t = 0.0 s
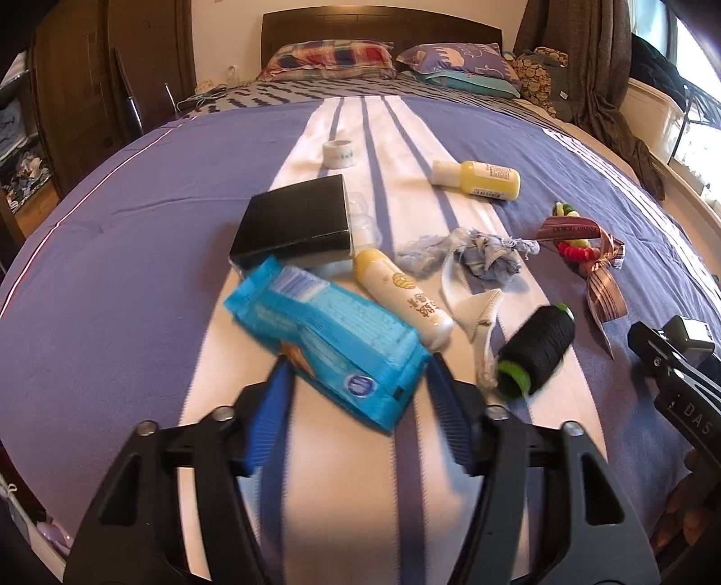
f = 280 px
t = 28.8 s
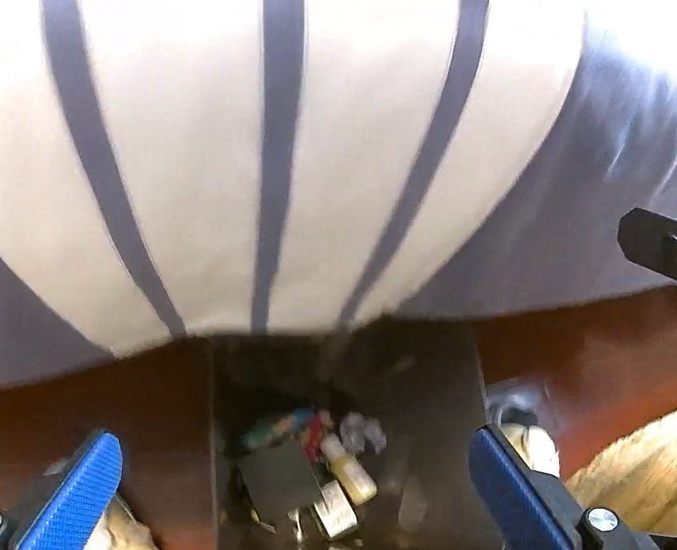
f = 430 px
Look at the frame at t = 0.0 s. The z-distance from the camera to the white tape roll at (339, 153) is 0.258 m.
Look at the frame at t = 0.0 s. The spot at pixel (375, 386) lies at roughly 0.099 m from the camera.
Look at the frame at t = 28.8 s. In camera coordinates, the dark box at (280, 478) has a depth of 0.409 m.
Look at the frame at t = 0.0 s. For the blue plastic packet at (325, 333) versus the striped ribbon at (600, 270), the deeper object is the striped ribbon.
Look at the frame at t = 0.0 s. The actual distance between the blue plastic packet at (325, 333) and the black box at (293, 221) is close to 0.075 m.
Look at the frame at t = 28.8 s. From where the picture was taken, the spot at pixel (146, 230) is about 0.134 m away.
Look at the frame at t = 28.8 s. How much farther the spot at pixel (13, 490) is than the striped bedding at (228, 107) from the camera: 0.234 m.
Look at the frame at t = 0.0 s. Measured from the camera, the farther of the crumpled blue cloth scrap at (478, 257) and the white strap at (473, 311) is the crumpled blue cloth scrap.
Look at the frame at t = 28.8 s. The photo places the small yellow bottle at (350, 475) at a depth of 0.422 m.
